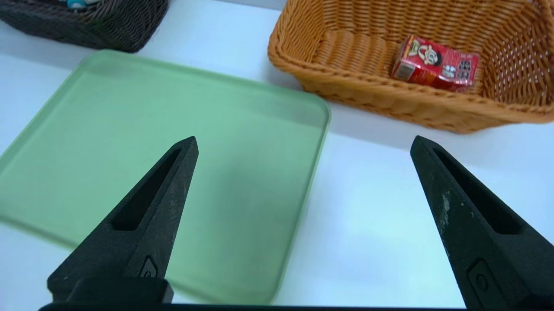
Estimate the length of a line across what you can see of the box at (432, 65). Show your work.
Real size ≈ 9.1 cm
Edge pixels: (398, 55), (474, 78)
Size in the image = √((474 − 398)² + (78 − 55)²) = 79 px
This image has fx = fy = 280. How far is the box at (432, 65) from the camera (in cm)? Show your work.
Depth = focal length × real size ÷ size in the image = 280 × 9.1 ÷ 79 = 32.3 cm
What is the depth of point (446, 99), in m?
0.26
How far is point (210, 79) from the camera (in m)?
0.40
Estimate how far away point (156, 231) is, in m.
0.08
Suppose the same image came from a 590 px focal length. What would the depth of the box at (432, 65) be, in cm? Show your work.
Depth = focal length × real size ÷ size in the image = 590 × 9.1 ÷ 79 = 68.0 cm
